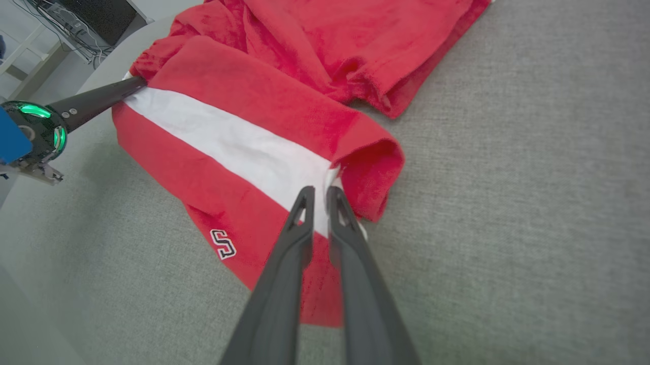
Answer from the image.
1. Straight-line distance, pixel column 99, row 19 to the garment at pixel column 264, row 117? Tell me briefly.
About 2264 mm apart.
2. Straight-line distance, pixel column 363, row 88 to pixel column 107, row 32? Tell me briefly.
About 2304 mm apart.
3. Straight-line distance, pixel column 311, row 125 to pixel column 302, row 129? Tell me briefly.
About 6 mm apart.
4. Straight-line distance, pixel column 269, row 119 to pixel column 454, row 171? Tell me briefly.
About 112 mm apart.
